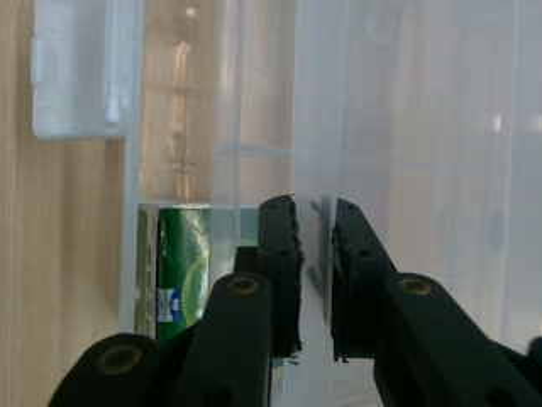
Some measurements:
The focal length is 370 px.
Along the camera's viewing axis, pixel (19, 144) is 0.200 meters out.
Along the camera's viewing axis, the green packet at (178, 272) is 0.163 meters out.
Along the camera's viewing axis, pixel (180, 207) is 0.162 meters out.
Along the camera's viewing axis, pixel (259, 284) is 0.074 meters out.
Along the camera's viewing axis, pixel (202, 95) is 0.246 meters out.
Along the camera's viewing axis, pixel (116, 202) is 0.225 meters out.
